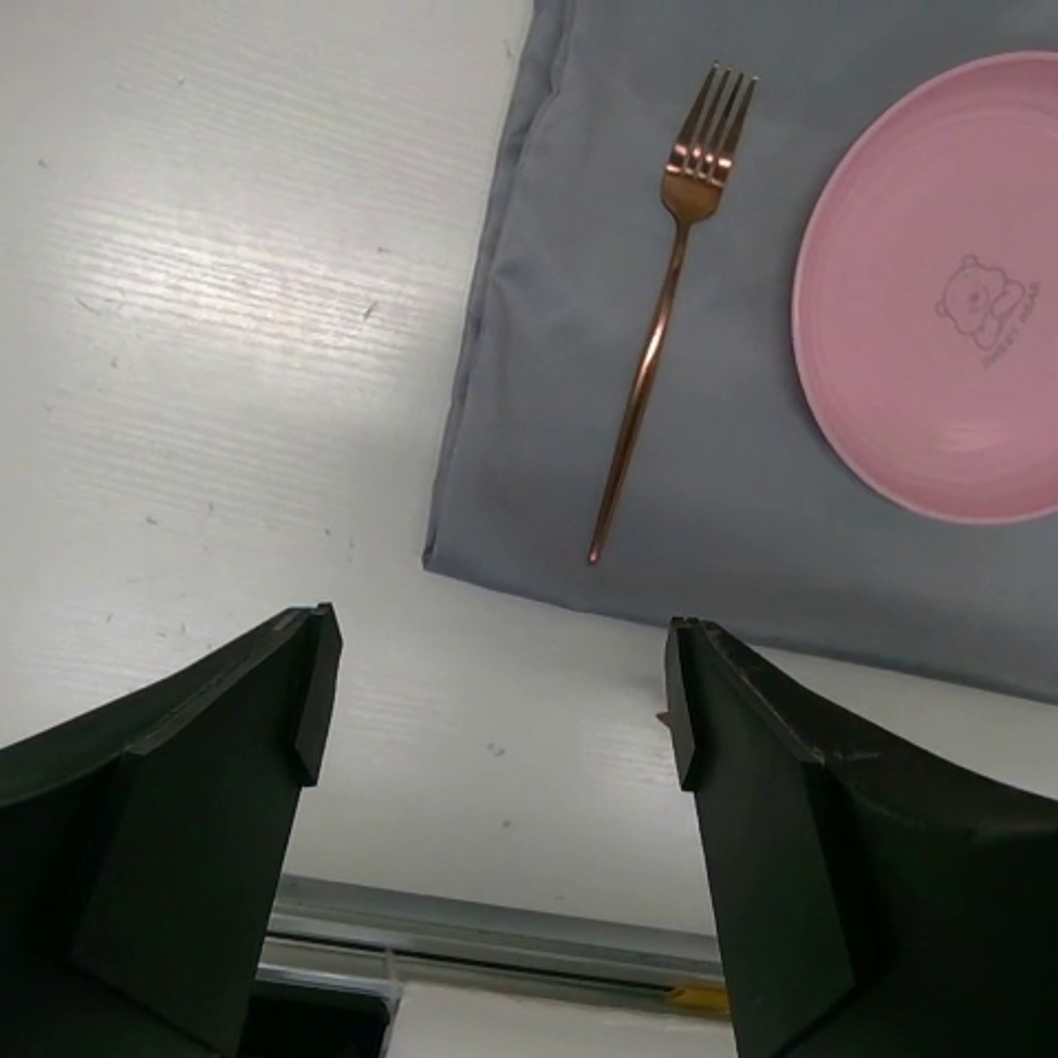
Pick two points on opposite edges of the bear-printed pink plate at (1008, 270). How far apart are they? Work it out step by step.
Real span ~ 20.0 cm
Edges: (1007, 56), (1007, 521)
Apparent span = 521 - 56 = 465 px
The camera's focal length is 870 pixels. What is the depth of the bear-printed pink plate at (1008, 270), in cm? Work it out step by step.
Depth = focal length * real span / apparent span = 870 * 20.0 / 465 = 37.4 cm
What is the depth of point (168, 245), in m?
0.355
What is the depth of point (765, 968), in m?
0.096
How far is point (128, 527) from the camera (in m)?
0.377
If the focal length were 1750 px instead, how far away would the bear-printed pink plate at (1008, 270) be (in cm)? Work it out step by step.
Depth = focal length * real span / apparent span = 1750 * 20.0 / 465 = 75.3 cm
